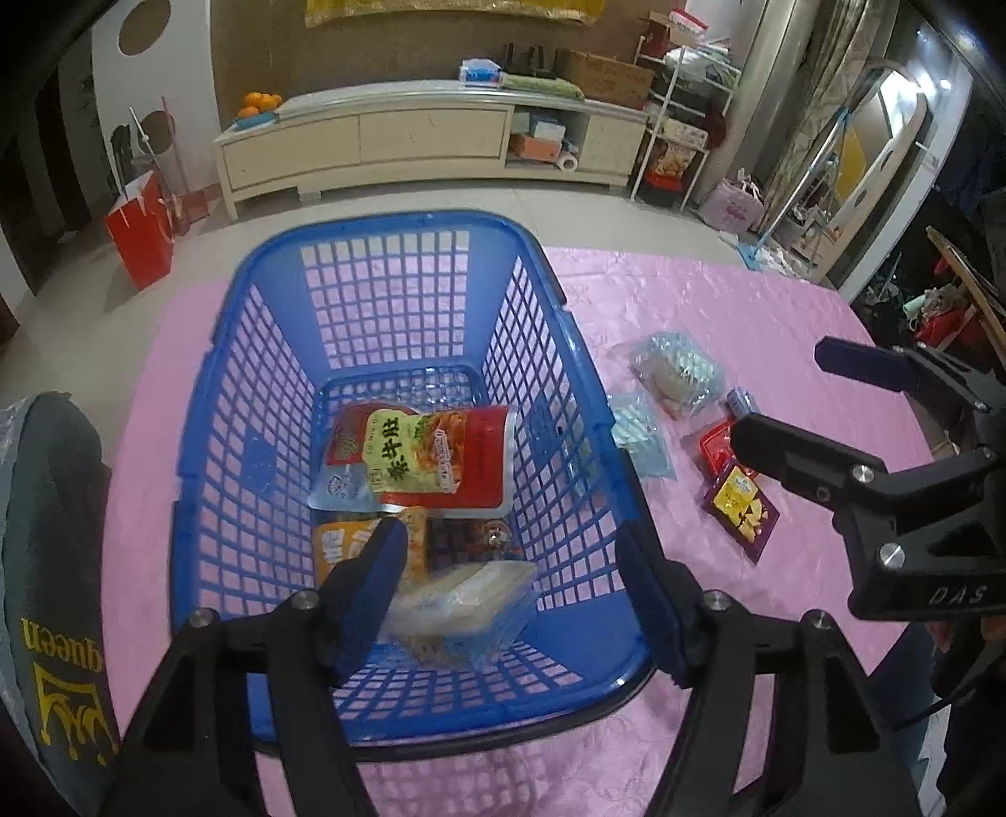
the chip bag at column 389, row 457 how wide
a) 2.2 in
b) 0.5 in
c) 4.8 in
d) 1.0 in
a) 2.2 in

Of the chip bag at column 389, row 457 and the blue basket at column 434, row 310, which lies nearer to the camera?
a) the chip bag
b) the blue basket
a) the chip bag

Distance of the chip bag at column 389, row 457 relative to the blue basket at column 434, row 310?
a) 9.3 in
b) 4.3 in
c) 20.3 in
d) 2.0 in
b) 4.3 in

